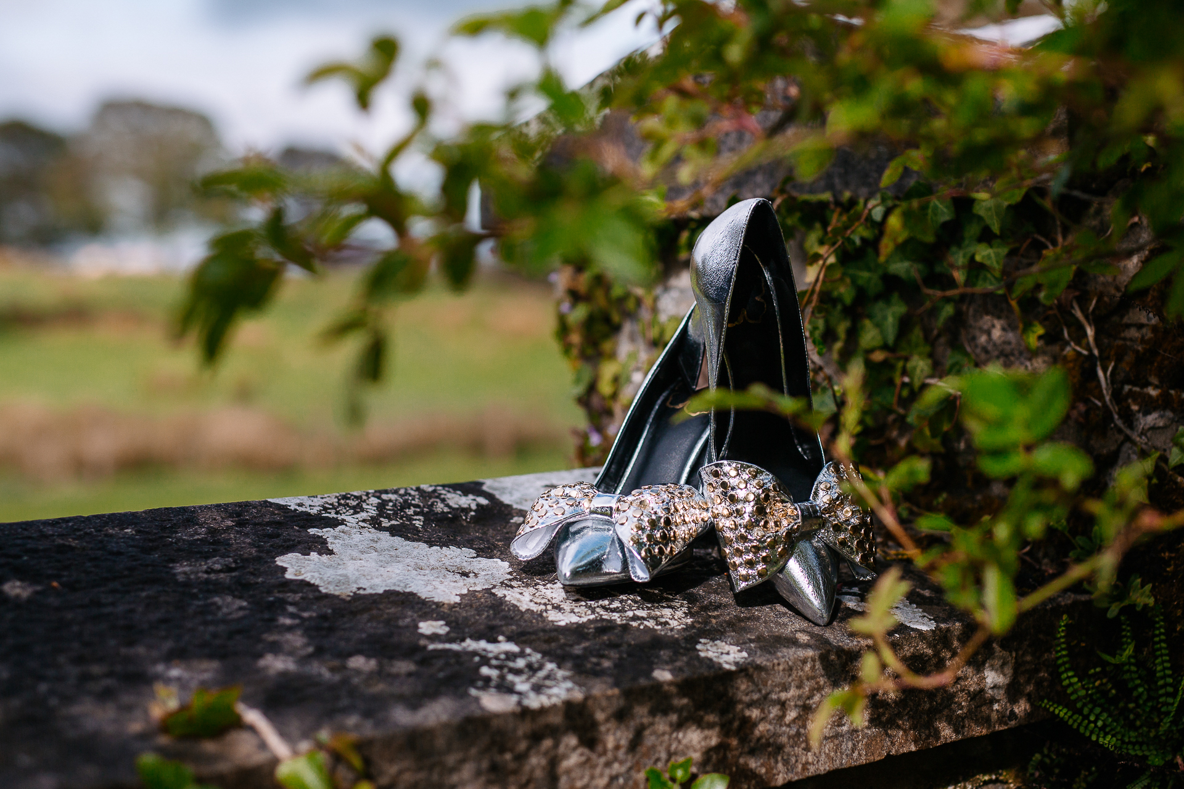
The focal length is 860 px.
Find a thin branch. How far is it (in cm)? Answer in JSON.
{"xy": [1106, 378], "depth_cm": 50.9}
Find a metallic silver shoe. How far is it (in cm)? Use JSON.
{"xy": [772, 362], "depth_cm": 45.3}
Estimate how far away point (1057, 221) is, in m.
0.515
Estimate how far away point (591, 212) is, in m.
0.226
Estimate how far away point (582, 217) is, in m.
0.225
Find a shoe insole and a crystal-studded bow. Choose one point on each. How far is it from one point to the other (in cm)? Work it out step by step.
Shoe insole: pixel (763, 368), depth ≈ 45.4 cm
Crystal-studded bow: pixel (629, 516), depth ≈ 42.0 cm
Offset across the image ≈ 10.3 cm
Depth offset = 45.4 - 42.0 = 3.4 cm
Distance = sqrt(offset across the image^2 + depth offset^2) = sqrt(10.3^2 + 3.4^2) = 10.8 cm
